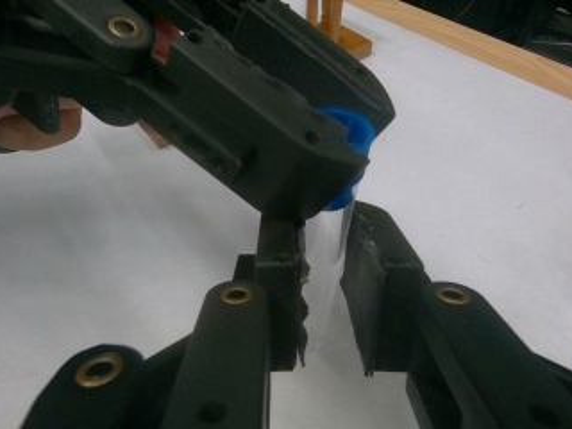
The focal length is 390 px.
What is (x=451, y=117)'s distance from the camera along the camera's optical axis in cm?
33.4

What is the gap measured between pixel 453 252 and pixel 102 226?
232mm

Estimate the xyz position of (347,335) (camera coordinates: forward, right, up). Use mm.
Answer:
(212, 34, -66)

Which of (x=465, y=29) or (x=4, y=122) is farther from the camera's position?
(x=465, y=29)

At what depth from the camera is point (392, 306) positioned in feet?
0.247

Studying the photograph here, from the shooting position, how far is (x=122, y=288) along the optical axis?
0.233 metres

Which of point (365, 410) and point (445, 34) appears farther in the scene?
point (445, 34)

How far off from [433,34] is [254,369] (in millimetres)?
517

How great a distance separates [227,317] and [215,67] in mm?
43

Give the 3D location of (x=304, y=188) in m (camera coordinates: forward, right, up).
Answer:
(0.076, 0.004, 0.005)

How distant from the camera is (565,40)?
163.4 centimetres

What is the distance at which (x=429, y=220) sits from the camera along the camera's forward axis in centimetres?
26.2

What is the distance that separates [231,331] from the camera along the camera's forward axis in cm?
6.1

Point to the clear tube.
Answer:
[322, 260]

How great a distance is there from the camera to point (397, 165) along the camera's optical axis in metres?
0.297

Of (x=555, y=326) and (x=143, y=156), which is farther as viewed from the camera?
(x=143, y=156)

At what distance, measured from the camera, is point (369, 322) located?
8.0cm

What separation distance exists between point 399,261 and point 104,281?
211mm
